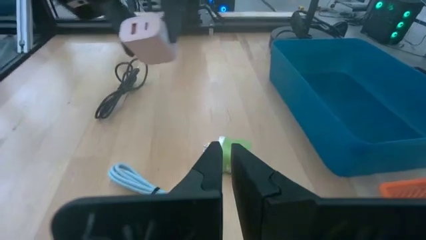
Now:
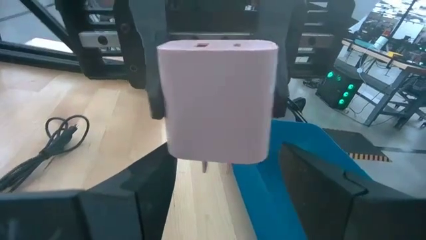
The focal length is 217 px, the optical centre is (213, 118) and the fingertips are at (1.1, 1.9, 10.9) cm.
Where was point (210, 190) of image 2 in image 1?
[258, 105]
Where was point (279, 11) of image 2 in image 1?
out of view
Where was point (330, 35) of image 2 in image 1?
out of view
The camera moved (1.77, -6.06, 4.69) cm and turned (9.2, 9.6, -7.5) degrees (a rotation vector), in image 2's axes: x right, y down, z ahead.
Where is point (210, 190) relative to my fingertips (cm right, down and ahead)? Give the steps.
Match in image 1: (258, 105)
Lens distortion: small
With the camera's turn undone = (258, 105) rotated by (-9.2, -9.6, 7.5) degrees = (220, 143)
Shift in y = 143 - 190 = -47 px
Pixels from centre = 143 - 118 = 25 px
Depth = (focal length × move down - pixels from centre × move ahead) / shift = (217 × (-6.06) - 25 × 4.69) / (-47) = (-1315.02 - 117.25) / (-47) = -1432.27 / (-47) = 30.5 cm
Right of the camera = (x - centre x) × depth / focal length = (210 - 213) × 30.5 / 217 = -0.4 cm
Down from the camera = (y - centre y) × depth / focal length = (190 - 118) × 30.5 / 217 = 10.1 cm
From the fingertips = (right, down, depth) - fingertips = (-0.4, 10.1, 30.5) - (1.1, 1.9, 10.9) = (-1.5, 8.2, 19.6) cm
Between the fingers? no
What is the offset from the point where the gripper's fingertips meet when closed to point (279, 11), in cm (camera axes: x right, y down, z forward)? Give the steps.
Match in image 1: out of view, so can't triangulate
Depth by eye ≈ 12.0 cm
Right of the camera = (x - centre x) × depth / focal length = (279 - 213) × 12.0 / 217 = 3.6 cm
Down from the camera = (y - centre y) × depth / focal length = (11 - 118) × 12.0 / 217 = -5.9 cm
From the fingertips = (right, down, depth) - fingertips = (3.6, -5.9, 12.0) - (1.1, 1.9, 10.9) = (2.5, -7.8, 1.1) cm
Between the fingers? no
